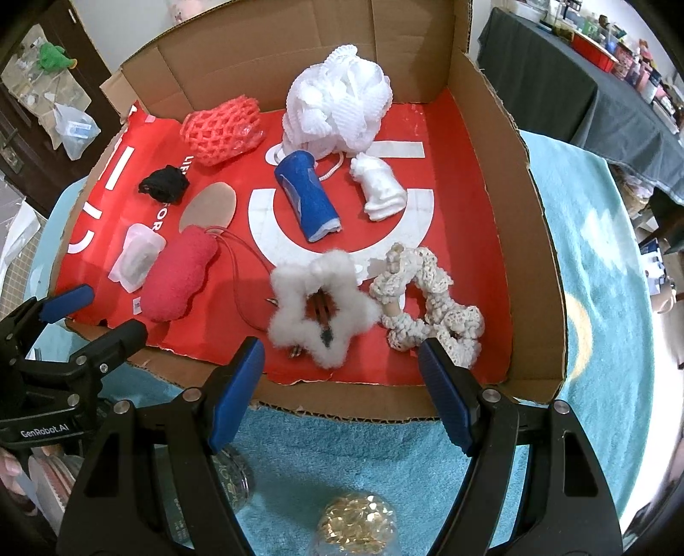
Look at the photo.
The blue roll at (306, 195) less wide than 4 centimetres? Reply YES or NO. YES
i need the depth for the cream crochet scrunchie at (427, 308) approximately 14 centimetres
